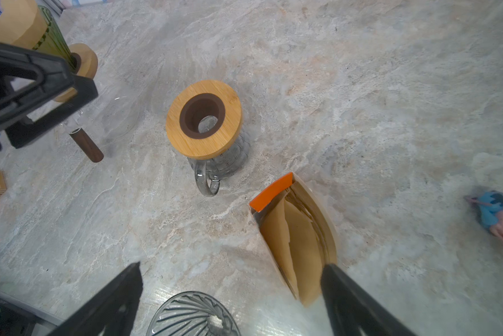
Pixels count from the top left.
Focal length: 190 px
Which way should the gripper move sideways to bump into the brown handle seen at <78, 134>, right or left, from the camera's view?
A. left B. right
A
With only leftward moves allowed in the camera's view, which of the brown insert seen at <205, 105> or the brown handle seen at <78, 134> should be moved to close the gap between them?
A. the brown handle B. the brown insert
B
